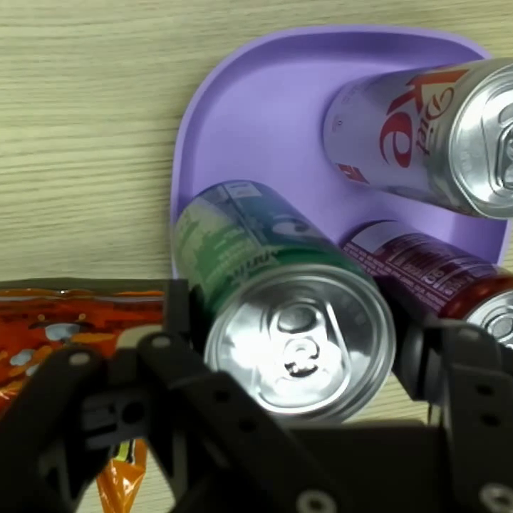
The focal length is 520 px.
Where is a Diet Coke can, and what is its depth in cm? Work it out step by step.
Location: (458, 136)
Edge pixels: (445, 207), (463, 63)
Apparent size = sqrt((463 - 445)^2 + (207 - 63)^2) = 145 px
Physical size: about 5.1 cm
Depth = focal length * physical size / apparent size = 520 * 5.1 / 145 = 18.3 cm
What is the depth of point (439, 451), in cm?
8.6
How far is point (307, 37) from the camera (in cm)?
24.0
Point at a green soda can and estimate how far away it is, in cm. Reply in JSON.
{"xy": [300, 337], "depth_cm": 14.6}
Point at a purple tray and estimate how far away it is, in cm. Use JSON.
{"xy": [249, 130], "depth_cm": 26.8}
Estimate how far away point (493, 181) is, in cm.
18.3
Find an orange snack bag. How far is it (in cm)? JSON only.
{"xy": [15, 323], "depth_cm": 25.8}
